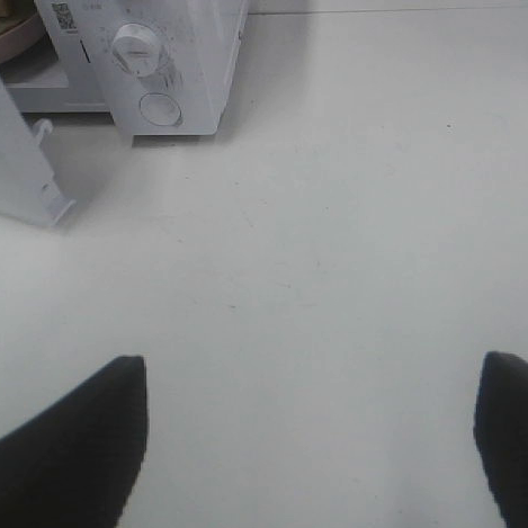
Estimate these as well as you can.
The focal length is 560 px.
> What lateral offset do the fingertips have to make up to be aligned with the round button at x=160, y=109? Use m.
0.126 metres to the left
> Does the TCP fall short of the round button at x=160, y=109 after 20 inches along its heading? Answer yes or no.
no
